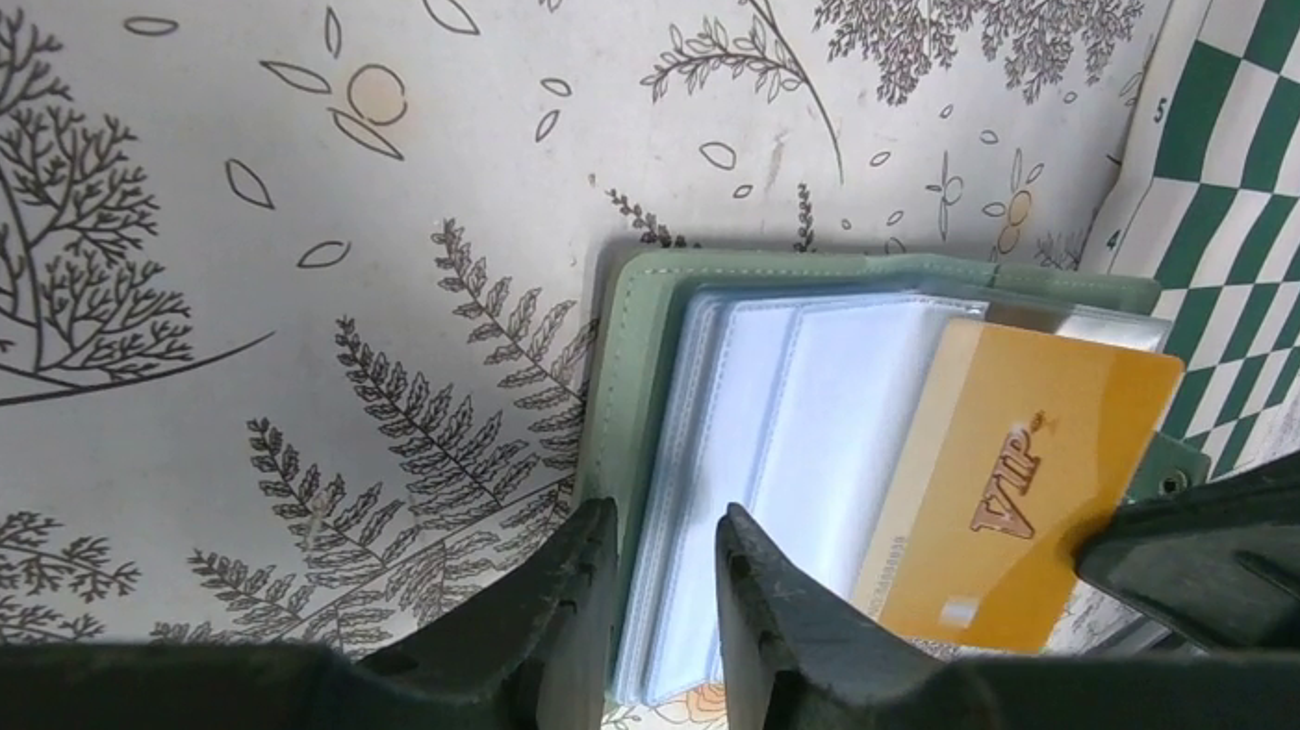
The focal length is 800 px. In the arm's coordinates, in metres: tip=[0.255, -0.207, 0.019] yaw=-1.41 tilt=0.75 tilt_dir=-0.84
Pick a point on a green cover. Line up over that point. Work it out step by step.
Green cover: at (633, 354)
Where the gripper would land: (657, 516)
Offset right in the image: about -0.001 m
Offset up in the image: about 0.032 m
Image right, in the arm's axes = (cos(yaw), sin(yaw)) = (cos(-1.41), sin(-1.41)) = (0.160, -0.987)
Image up, in the arm's axes = (-sin(yaw), cos(yaw)) = (0.987, 0.160)
Move = offset right * image right + offset up * image up = -0.001 * (0.160, -0.987) + 0.032 * (0.987, 0.160) = (0.031, 0.006) m
Goal = tip + move = (0.255, -0.207) + (0.031, 0.006) = (0.286, -0.201) m
Distance to move = sqrt(0.031^2 + 0.006^2) = 0.032 m
Lined up already (within 0.02 m)? 0.032 >= 0.02, so no
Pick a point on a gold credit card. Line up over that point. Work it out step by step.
Gold credit card: at (1015, 486)
Where the gripper would land: (657, 516)
Offset right in the image: about 0.082 m
Offset up in the image: about -0.012 m (measured parallel to the ground, though from here the point appears above the landing spot)
Image right, in the arm's axes = (cos(yaw), sin(yaw)) = (cos(-1.41), sin(-1.41)) = (0.160, -0.987)
Image up, in the arm's axes = (-sin(yaw), cos(yaw)) = (0.987, 0.160)
Move = offset right * image right + offset up * image up = 0.082 * (0.160, -0.987) + (-0.012) * (0.987, 0.160) = (0.001, -0.083) m
Goal = tip + move = (0.255, -0.207) + (0.001, -0.083) = (0.256, -0.290) m
Distance to move = sqrt(0.001^2 + (-0.083)^2) = 0.083 m
Lined up already (within 0.02 m)? 0.083 >= 0.02, so no
